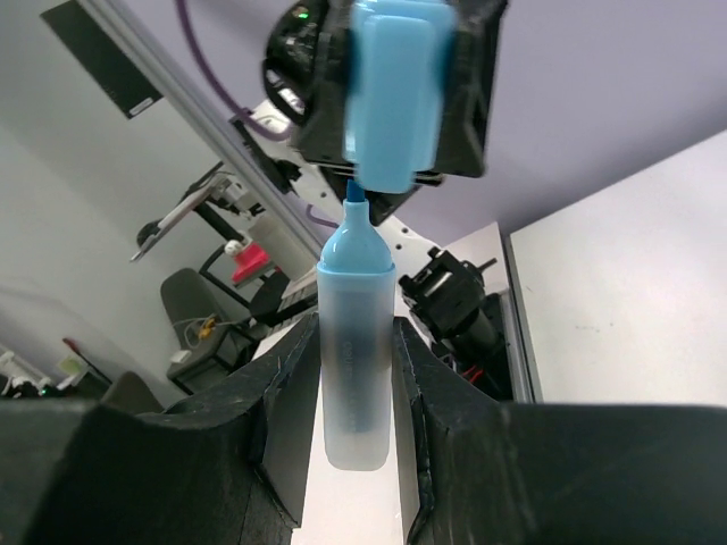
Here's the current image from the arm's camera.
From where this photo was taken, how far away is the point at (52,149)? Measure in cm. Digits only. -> 244.0
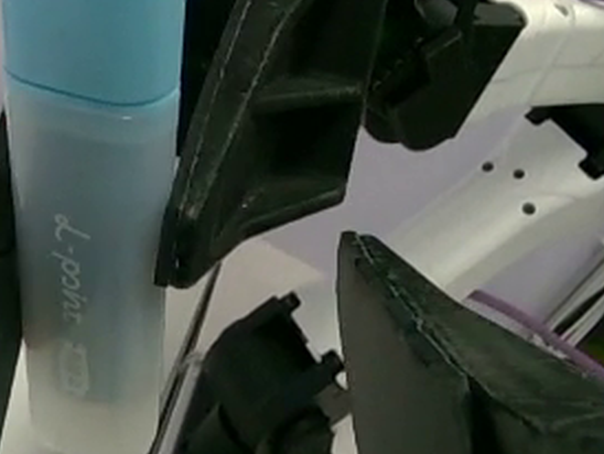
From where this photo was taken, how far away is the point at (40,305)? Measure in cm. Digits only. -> 12.7
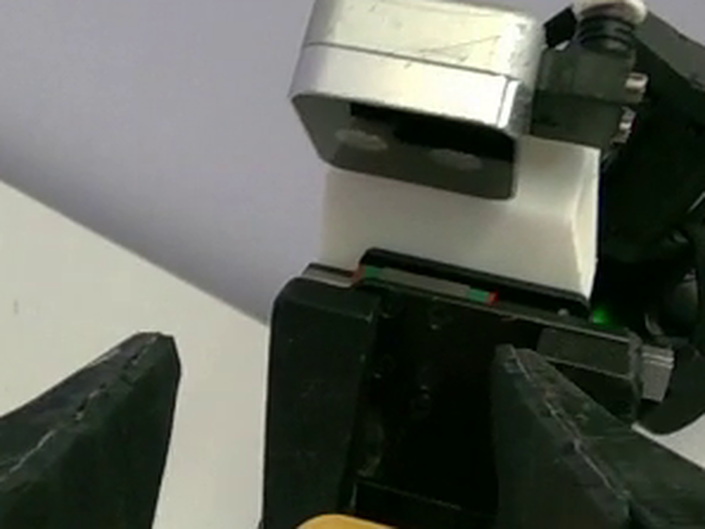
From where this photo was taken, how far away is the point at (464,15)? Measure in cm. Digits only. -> 16.3
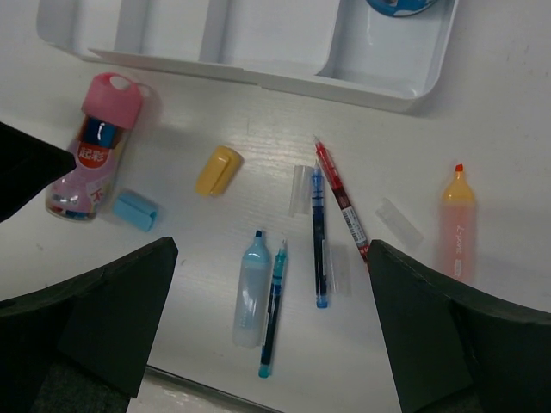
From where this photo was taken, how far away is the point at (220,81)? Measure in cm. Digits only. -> 29.7
